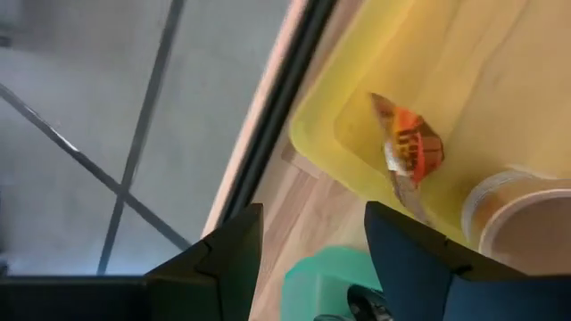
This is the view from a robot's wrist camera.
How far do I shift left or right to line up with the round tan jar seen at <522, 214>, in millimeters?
right by 84 millimeters
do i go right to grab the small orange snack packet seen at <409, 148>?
yep
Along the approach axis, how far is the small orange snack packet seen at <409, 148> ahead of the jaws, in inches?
2.2 inches
